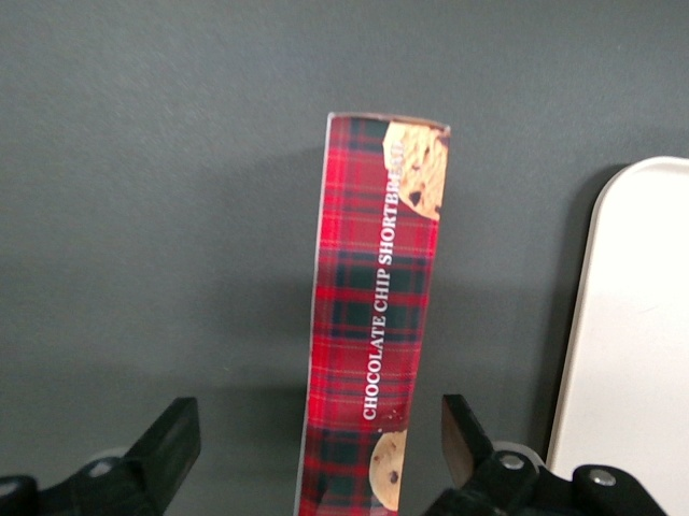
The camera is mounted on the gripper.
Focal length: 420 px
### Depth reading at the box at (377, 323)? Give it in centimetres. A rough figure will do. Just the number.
14

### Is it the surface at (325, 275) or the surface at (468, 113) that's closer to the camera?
surface at (325, 275)

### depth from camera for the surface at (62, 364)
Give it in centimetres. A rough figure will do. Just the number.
21

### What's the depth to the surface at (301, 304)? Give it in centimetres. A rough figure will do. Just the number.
22

